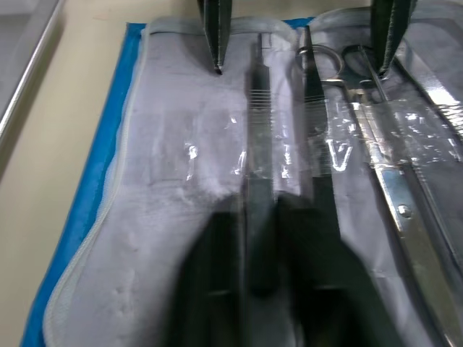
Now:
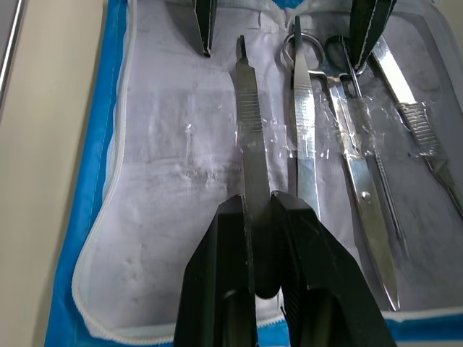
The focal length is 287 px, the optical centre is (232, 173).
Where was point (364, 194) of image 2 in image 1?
[401, 208]
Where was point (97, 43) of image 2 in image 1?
[111, 73]
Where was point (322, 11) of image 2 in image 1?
[337, 27]
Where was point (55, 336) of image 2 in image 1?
out of view
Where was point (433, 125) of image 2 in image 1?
out of view
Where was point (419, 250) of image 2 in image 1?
out of view
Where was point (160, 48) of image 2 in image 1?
[170, 72]
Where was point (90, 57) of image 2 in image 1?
[103, 86]
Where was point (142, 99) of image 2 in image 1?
[148, 120]
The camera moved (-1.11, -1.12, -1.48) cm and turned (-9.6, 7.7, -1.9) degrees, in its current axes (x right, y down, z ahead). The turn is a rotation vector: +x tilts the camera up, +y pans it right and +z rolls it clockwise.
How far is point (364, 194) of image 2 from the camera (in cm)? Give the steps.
Match in image 1: (401, 208)
Lens distortion: small
With the camera's turn undone = (401, 208) rotated by (9.6, -7.7, 1.9) degrees = (351, 164)
Disparity in y = 164 - 194 = -30 px
Pixels from centre = 164 - 173 = -9 px
Depth = (focal length * move down - pixels from centre * move ahead) / disparity = (287 * (-1.12) - (-9) * (-1.48)) / (-30) = (-321.44 - 13.32) / (-30) = -334.76 / (-30) = 11.2 cm
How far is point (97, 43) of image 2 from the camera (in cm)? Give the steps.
Match in image 1: (111, 73)
Lens distortion: small
With the camera's turn undone = (111, 73) rotated by (9.6, -7.7, 1.9) degrees = (55, 0)
Disparity in y = 0 - 43 = -43 px
Pixels from centre = 0 - 173 = -173 px
Depth = (focal length * move down - pixels from centre * move ahead) / disparity = (287 * (-1.12) - (-173) * (-1.48)) / (-43) = (-321.44 - 256.04) / (-43) = -577.48 / (-43) = 13.4 cm
